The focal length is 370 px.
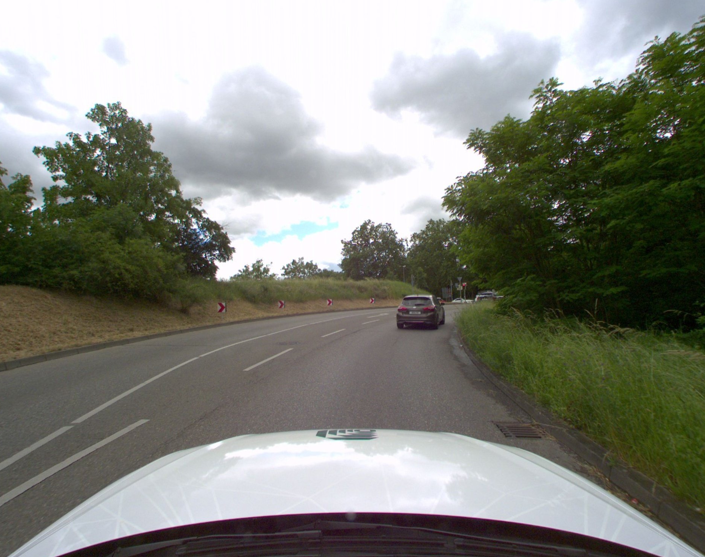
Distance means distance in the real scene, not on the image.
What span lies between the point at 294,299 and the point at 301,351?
22.2 metres

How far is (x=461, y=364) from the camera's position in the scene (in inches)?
309

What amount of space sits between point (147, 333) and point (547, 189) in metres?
13.0

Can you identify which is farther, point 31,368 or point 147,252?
point 147,252

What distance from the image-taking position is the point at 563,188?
8.87 metres

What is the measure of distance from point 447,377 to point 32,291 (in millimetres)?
14386

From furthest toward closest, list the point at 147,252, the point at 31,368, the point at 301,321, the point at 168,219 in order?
1. the point at 168,219
2. the point at 301,321
3. the point at 147,252
4. the point at 31,368

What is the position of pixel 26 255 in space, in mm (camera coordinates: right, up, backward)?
(-12361, 844, -13480)

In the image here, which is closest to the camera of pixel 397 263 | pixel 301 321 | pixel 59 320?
pixel 59 320

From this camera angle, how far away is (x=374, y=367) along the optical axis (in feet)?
24.7

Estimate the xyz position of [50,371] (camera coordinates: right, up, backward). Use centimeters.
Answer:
(-606, -184, -709)

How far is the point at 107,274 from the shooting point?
16141mm

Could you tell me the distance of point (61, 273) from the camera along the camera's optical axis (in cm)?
1367

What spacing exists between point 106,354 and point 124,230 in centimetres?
982

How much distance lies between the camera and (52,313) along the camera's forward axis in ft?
39.3

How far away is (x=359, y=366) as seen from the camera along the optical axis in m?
7.64

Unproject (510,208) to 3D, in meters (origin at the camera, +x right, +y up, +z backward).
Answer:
(3.28, 1.43, -7.83)

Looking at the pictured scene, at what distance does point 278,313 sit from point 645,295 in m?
19.4

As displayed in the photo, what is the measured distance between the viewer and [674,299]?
811 cm

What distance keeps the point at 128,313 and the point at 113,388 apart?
1104cm

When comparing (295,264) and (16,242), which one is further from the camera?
(295,264)

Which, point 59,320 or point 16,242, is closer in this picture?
point 59,320

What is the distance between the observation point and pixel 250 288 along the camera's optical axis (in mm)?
28382
